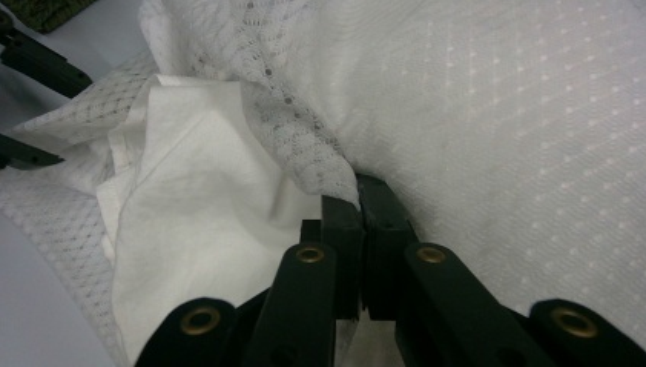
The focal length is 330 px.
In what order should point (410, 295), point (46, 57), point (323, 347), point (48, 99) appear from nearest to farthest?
point (323, 347)
point (410, 295)
point (46, 57)
point (48, 99)

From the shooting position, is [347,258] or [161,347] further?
[347,258]

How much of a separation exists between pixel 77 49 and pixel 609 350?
0.972 feet

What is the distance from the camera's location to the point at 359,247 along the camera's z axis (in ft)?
0.266

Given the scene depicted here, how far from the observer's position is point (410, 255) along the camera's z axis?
0.237 feet

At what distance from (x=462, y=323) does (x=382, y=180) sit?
0.066 metres

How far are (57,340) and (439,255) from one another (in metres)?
0.209

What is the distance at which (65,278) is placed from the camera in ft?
0.595

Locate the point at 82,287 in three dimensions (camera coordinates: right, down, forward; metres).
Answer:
(-0.131, 0.057, 0.180)

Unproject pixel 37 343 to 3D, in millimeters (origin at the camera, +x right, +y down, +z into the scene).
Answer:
(-152, 85, 177)

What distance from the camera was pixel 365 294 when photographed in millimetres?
82

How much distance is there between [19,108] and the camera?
0.695ft

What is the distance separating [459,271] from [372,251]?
0.067 ft

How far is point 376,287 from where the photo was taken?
0.262 ft

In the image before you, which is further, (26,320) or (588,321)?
(26,320)

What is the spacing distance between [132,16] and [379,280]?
0.254 meters

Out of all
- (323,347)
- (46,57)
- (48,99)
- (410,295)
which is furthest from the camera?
(48,99)

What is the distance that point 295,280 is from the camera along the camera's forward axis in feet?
0.212

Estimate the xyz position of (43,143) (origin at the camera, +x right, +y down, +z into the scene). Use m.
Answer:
(-0.160, -0.023, 0.189)

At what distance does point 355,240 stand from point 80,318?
0.597 ft

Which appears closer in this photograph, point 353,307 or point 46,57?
point 353,307

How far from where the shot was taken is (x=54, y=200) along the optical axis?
7.60 inches

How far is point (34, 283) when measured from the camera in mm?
185
